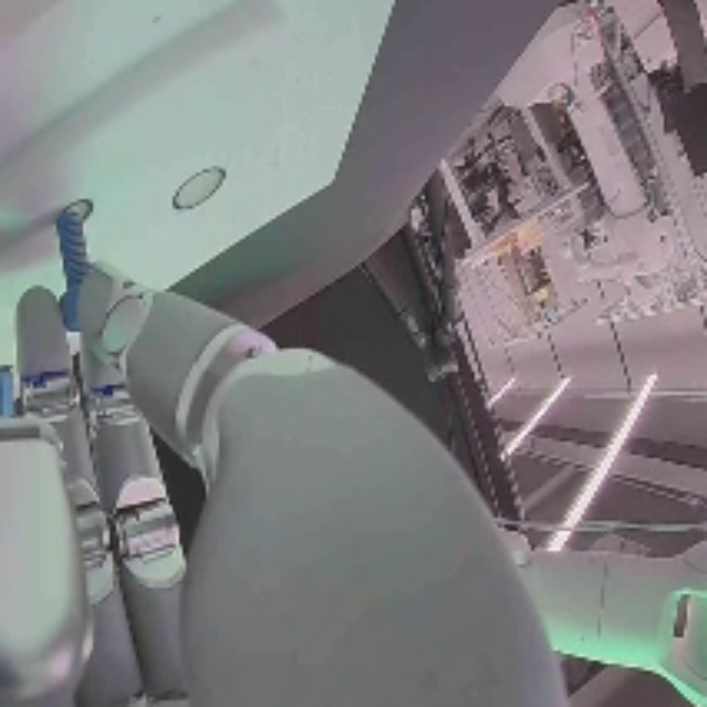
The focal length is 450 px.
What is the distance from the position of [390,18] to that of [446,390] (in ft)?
2.13

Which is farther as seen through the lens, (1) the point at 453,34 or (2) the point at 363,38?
(1) the point at 453,34

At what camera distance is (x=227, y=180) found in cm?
18.0

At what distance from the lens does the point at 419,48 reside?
0.635 ft

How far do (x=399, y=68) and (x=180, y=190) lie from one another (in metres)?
0.11

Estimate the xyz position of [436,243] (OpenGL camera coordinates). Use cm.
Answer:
(13.3, 13.7, -71.1)

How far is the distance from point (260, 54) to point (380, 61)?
0.07 m

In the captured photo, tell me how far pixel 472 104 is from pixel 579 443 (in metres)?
4.22

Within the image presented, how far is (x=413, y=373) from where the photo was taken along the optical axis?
0.77 meters

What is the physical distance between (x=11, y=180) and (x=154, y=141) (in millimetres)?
44

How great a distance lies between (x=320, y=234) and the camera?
39.0 centimetres

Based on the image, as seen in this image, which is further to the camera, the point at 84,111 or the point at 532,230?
the point at 532,230

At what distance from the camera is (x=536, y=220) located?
3.13 metres

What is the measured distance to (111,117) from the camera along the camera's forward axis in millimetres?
99

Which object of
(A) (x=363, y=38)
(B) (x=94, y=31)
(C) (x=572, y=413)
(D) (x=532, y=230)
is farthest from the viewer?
(C) (x=572, y=413)

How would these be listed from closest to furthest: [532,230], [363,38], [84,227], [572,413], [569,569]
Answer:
[84,227] → [363,38] → [569,569] → [532,230] → [572,413]

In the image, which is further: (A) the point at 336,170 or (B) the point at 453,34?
(A) the point at 336,170

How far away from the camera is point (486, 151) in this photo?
336.4 centimetres

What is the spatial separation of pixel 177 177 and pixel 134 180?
2.0cm

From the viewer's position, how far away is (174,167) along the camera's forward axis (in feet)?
0.46

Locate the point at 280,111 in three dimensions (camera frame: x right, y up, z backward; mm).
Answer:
(-24, 75, -163)

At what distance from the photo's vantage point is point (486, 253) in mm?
3180

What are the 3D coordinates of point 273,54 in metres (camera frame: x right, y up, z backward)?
(-0.021, 0.075, -0.129)
